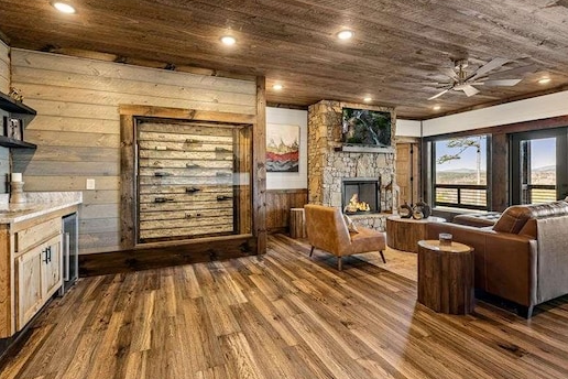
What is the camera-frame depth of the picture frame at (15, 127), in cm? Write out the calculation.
Opposite edges: (14, 117), (14, 139)
Physical span across the line of sight ≈ 24.4 cm
Span in pixels = 139 − 117 = 22 px
Focal length ≈ 300 px
Distance from the camera = focal length × physical span / span in pixels = 300 × 24.4 / 22 = 332.7 cm
